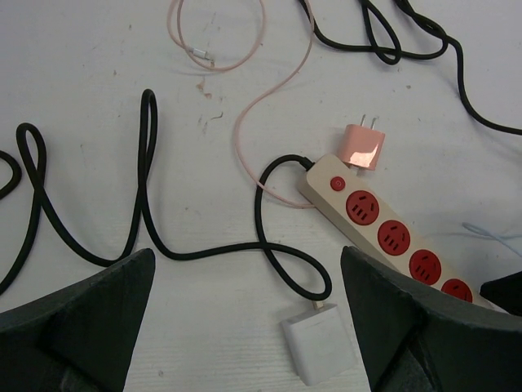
The correct sideways move for the gripper to line up with the white plug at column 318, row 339 is to the right.
Looking at the image, the long cream plastic power strip is positioned relative to the white plug in this vertical direction: up.
Direction to move the gripper sideways, toward the long cream plastic power strip: right.
